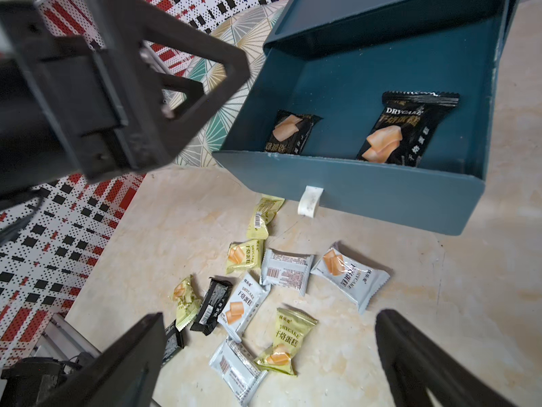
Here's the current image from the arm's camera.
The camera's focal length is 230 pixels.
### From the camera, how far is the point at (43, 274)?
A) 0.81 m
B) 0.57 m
B

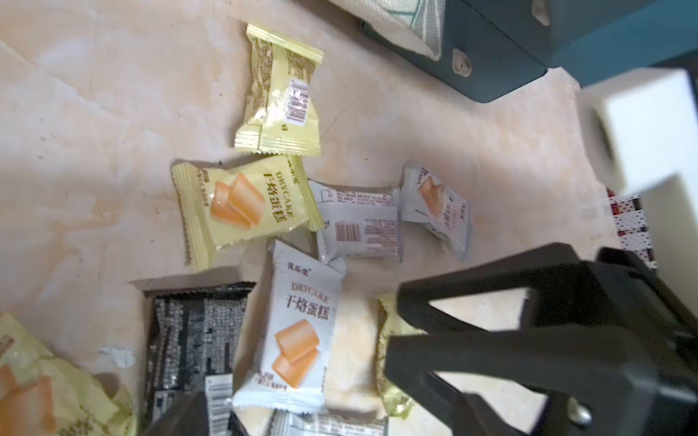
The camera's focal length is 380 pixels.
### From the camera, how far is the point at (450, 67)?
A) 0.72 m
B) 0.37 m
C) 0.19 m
B

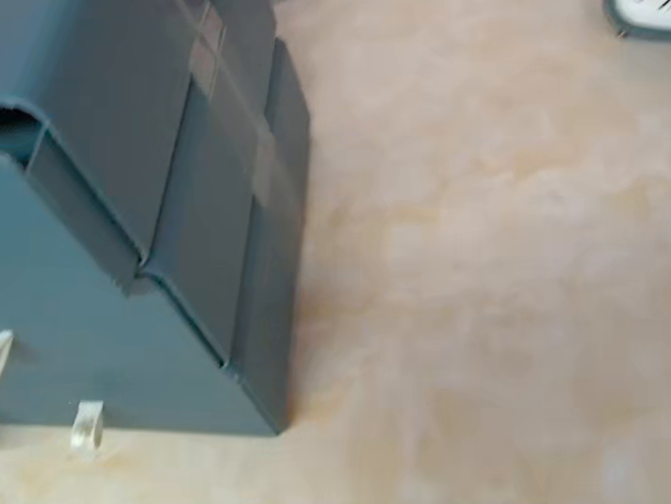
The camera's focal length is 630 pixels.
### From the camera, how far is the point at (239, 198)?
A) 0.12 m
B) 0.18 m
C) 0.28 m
C

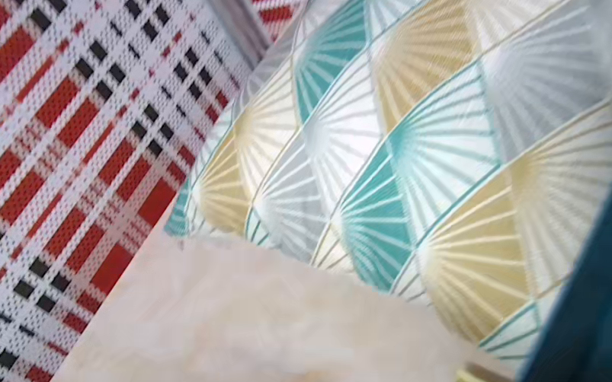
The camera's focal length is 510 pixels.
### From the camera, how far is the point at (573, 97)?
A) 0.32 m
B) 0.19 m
A

